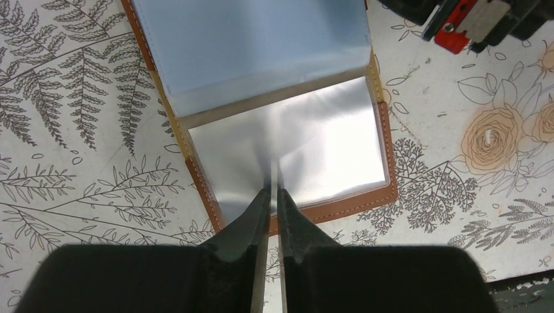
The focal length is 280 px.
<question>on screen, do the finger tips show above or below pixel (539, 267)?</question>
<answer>above</answer>
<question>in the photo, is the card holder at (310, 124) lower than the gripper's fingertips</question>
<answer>no</answer>
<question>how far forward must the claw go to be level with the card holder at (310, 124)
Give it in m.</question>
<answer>0.026</answer>
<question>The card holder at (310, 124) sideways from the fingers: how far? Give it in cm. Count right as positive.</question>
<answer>1.9</answer>
